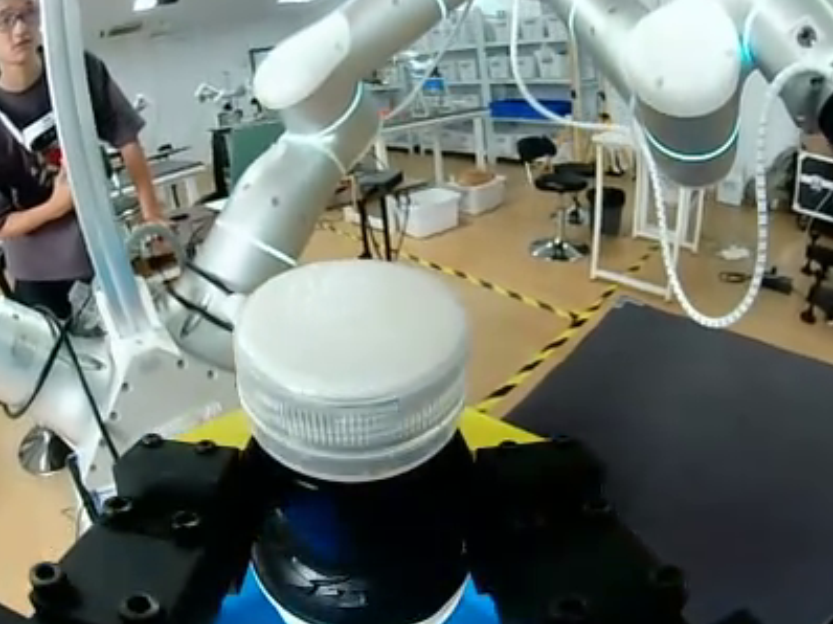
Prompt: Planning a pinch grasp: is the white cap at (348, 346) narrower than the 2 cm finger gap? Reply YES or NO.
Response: NO

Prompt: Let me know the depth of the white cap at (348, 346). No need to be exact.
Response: 8 cm

